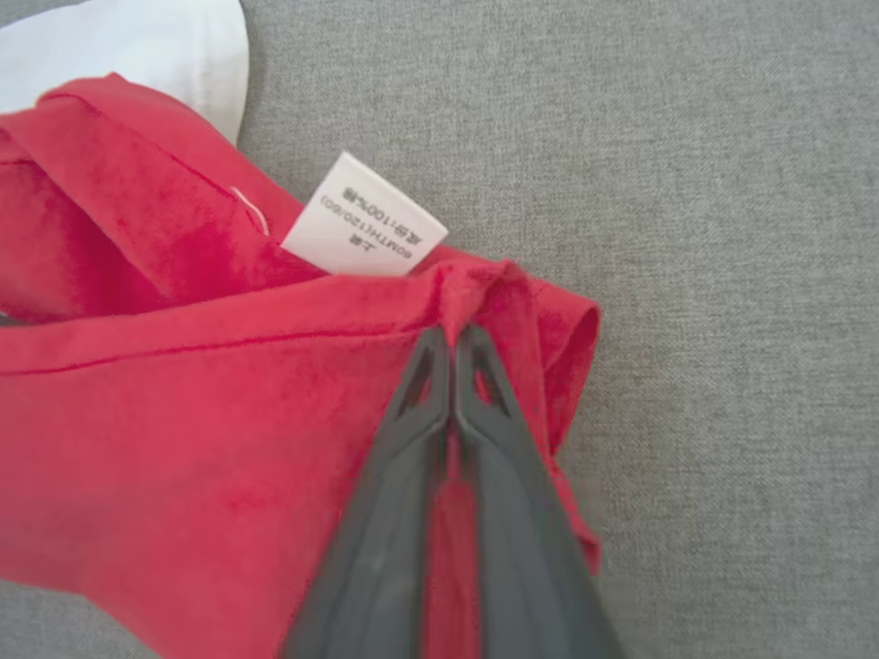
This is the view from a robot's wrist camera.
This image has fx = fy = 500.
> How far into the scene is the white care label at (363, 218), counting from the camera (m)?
0.105 m.
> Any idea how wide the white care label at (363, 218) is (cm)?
Probably around 2.6 cm.
